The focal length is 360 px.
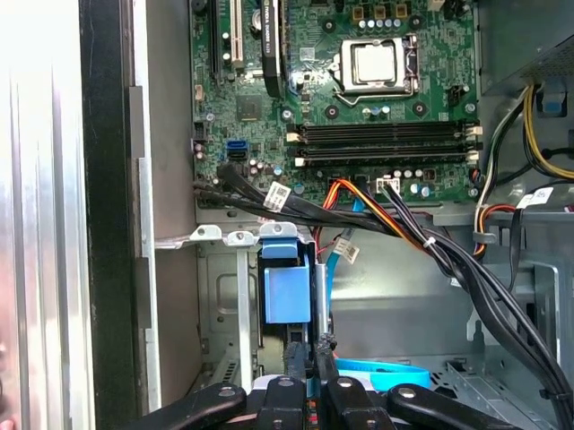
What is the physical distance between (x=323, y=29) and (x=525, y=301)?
0.298 metres

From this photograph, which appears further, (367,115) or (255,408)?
(367,115)

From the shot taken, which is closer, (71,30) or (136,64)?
(136,64)

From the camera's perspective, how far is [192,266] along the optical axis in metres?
0.309

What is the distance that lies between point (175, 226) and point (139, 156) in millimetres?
101

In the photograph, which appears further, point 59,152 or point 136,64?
point 59,152

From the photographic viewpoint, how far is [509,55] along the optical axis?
27.2cm

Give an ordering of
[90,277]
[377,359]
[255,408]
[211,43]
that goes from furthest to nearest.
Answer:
[377,359] > [211,43] > [90,277] > [255,408]

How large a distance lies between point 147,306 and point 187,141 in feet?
0.563

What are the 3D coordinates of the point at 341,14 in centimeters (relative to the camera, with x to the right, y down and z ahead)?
(4.7, -17.8, 30.7)

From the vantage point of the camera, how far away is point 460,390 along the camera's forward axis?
0.921 feet

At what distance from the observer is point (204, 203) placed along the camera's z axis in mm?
305

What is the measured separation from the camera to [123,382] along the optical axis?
0.152 m

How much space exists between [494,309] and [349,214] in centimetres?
10.9

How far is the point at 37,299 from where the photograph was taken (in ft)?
1.082

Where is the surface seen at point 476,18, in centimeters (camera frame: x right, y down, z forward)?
(16.7, -17.7, 30.9)

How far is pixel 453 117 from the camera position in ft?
1.002

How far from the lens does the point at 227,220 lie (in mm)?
319

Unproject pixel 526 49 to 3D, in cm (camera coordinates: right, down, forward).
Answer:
(17.2, -12.2, 25.2)

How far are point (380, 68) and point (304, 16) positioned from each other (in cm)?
8.1

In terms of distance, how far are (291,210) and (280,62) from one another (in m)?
0.102

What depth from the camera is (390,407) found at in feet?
0.347

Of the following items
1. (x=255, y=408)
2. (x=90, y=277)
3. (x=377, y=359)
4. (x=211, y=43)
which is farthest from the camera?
(x=377, y=359)
